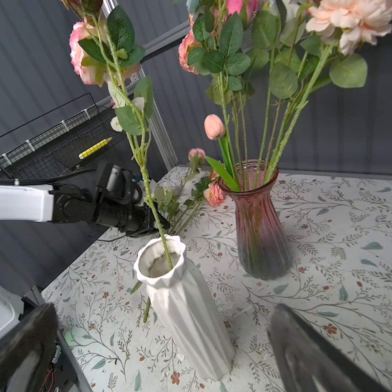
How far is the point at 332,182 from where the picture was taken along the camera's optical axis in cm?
64.2

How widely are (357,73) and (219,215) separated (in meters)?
0.449

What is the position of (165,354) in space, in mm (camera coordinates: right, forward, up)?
(-61, 418, -281)

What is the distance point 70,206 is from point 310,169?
685 mm

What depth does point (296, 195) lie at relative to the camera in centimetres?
64.3

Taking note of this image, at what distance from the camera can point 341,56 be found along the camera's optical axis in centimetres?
29.4

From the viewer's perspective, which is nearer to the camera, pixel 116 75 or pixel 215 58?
pixel 116 75

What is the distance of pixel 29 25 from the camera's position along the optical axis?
0.581 metres

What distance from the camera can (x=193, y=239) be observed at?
2.065 feet

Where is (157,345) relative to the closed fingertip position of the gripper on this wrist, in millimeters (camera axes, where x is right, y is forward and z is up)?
(-64, 339, -228)

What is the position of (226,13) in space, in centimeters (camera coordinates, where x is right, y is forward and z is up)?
(4.5, 35.4, 27.2)

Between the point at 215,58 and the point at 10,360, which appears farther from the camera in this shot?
the point at 215,58

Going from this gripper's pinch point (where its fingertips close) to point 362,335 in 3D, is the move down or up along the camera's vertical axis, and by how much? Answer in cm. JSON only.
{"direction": "down", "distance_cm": 14.4}

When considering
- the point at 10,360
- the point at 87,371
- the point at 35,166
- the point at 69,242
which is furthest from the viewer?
the point at 69,242

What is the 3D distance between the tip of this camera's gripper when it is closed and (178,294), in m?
0.182

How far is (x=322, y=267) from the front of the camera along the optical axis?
47.0cm

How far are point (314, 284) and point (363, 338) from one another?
0.309 ft

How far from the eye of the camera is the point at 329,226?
0.537 metres

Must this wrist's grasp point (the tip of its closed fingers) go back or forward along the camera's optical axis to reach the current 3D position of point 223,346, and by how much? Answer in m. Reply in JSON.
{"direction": "forward", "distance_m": 0.254}

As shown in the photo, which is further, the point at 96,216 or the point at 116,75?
the point at 96,216

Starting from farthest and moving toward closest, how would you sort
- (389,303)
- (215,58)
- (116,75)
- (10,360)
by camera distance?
1. (389,303)
2. (215,58)
3. (116,75)
4. (10,360)

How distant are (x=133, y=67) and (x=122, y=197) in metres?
0.260

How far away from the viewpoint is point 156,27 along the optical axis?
71.7 centimetres

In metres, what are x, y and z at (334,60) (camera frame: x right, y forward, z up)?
(0.166, 0.296, 0.157)

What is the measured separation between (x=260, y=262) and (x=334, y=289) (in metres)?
0.127

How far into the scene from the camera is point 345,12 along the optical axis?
0.233 m

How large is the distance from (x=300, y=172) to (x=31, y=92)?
0.855 metres
